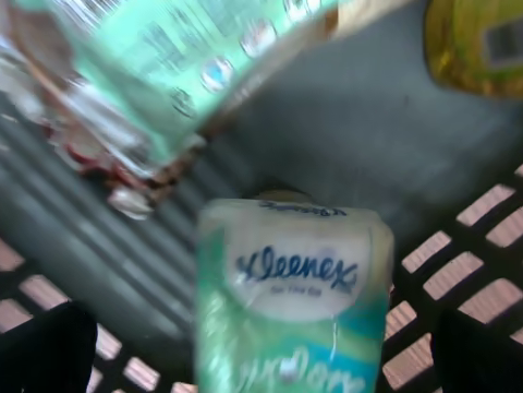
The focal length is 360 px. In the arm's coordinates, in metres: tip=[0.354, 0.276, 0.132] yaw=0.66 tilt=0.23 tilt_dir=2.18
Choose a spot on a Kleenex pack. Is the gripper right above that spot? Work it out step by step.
Kleenex pack: pixel (291, 295)
Going straight down, the gripper lands at: (256, 322)
Offset right in the image ≈ 0.009 m
Offset up in the image ≈ 0.011 m
Image right, in the arm's axes = (cos(yaw), sin(yaw)) = (cos(0.66), sin(0.66)) = (0.790, 0.613)
Image up, in the arm's axes = (-sin(yaw), cos(yaw)) = (-0.613, 0.790)
Move = offset right × image right + offset up × image up = 0.009 × (0.790, 0.613) + 0.011 × (-0.613, 0.790) = (0.000, 0.014) m
New position = tip + move = (0.354, 0.276) + (0.000, 0.014) = (0.354, 0.290) m
Length of the move = √(0.000² + 0.014²) = 0.014 m
Lined up (within 0.02 m)? 0.014 < 0.02, so yes
